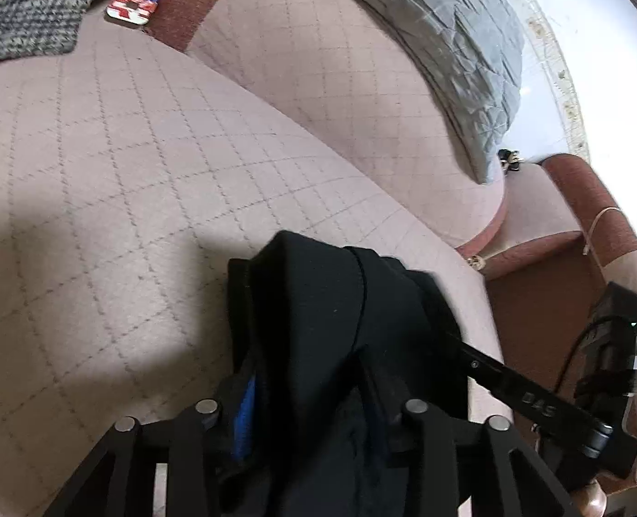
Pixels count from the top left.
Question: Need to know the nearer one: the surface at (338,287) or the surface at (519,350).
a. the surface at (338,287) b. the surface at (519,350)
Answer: a

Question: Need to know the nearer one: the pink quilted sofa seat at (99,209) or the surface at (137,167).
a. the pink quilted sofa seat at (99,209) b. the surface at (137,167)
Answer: a

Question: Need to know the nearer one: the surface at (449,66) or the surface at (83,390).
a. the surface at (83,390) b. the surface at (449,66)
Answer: a

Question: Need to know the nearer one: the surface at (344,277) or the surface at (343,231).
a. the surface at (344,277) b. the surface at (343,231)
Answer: a

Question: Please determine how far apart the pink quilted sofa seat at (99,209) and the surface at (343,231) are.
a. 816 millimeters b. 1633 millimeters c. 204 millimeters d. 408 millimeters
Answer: c

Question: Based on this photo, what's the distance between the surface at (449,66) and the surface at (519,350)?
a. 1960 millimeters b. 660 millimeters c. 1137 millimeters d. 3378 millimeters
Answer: b

